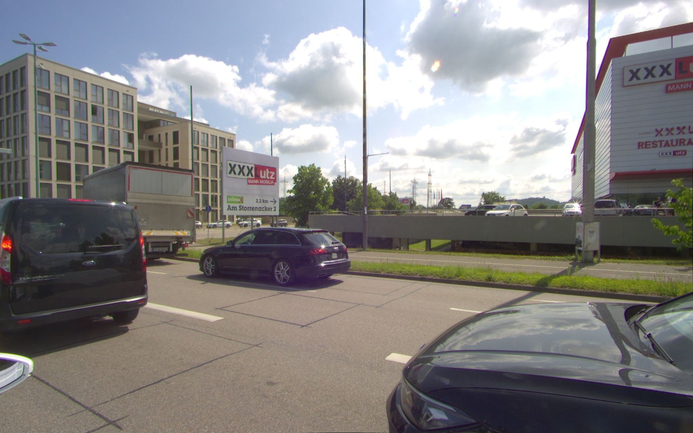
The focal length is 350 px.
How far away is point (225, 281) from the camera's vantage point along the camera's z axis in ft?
31.4

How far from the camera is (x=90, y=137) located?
6298 centimetres

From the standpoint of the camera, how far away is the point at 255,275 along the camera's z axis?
9498 millimetres

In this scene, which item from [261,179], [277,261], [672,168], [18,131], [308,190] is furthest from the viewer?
[18,131]

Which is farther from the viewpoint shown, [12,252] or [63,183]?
[63,183]

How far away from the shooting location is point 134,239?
5.16 metres

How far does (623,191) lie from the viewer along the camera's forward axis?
5749 centimetres

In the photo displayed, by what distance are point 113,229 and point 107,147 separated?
2898 inches

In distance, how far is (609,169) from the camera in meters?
58.9

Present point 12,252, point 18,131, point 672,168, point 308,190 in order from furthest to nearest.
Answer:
1. point 18,131
2. point 672,168
3. point 308,190
4. point 12,252

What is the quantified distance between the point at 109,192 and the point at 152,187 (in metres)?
2.16

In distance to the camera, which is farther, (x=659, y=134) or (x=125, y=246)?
(x=659, y=134)

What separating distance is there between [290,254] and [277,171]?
18.7 metres

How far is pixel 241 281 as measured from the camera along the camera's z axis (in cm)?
951

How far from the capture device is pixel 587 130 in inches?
452

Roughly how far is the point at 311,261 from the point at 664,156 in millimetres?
69001

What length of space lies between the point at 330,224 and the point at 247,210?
7.08m

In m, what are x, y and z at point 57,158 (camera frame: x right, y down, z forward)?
(-47.96, -10.34, 58.73)

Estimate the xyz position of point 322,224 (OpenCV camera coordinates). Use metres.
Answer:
(-2.04, 0.12, 29.31)

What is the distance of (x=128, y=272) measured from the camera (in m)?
4.97

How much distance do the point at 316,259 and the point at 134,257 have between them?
4166 mm

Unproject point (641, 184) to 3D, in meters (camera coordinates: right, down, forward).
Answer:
(46.82, -5.83, 56.35)
